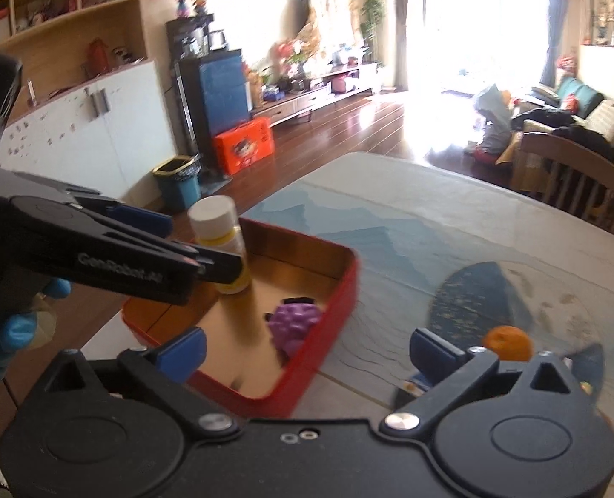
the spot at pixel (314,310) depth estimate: 27.3 centimetres
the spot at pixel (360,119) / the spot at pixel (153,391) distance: 356.6 centimetres
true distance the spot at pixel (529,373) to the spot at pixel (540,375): 0.7 centimetres
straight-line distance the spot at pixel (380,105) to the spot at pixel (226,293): 398.7 centimetres
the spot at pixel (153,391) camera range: 6.2 centimetres
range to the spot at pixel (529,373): 6.7 centimetres
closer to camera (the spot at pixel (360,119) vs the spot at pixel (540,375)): the spot at pixel (540,375)
